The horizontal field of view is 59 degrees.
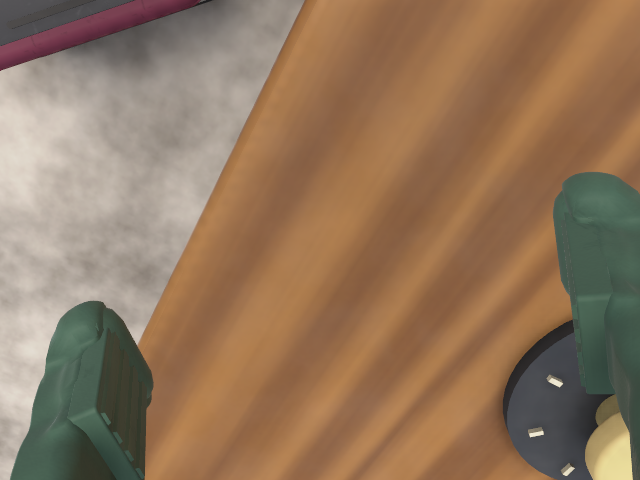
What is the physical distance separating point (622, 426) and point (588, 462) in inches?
1.24

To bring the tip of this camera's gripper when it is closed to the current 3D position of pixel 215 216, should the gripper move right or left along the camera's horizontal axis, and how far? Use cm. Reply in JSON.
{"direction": "left", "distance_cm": 5.9}

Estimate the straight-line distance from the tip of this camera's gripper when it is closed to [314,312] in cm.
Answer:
19.0

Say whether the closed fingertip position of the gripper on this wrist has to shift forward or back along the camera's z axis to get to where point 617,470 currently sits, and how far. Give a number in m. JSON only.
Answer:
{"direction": "forward", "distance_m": 0.161}

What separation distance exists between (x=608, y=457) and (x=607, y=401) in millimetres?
43

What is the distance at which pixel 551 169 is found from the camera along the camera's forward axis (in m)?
0.28

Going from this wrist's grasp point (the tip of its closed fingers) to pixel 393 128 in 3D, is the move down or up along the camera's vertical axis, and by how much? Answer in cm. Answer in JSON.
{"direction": "up", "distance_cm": 6.6}

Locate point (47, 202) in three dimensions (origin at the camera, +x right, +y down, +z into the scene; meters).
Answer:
(-0.565, -0.078, 1.172)

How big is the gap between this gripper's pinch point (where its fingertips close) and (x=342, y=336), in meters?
0.20

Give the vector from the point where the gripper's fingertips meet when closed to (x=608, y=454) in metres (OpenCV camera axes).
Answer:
(0.145, 0.099, 0.157)

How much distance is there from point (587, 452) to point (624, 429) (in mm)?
28

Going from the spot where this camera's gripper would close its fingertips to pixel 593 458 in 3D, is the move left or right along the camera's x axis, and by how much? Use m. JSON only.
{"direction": "right", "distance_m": 0.142}

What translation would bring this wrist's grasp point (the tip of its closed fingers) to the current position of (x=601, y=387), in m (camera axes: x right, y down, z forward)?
(0.045, 0.014, -0.037)

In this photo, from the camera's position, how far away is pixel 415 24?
0.826ft

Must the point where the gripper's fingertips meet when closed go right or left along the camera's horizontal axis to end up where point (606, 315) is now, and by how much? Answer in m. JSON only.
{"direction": "right", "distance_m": 0.042}

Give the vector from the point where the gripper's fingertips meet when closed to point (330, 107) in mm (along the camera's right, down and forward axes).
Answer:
(1, -75, 134)

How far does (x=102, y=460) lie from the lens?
10.7 cm

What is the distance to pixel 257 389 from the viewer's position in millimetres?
349

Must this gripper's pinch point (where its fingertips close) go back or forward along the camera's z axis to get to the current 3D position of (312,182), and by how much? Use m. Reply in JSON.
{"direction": "forward", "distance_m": 0.152}

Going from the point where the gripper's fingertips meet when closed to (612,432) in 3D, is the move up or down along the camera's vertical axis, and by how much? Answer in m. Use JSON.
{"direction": "down", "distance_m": 0.088}
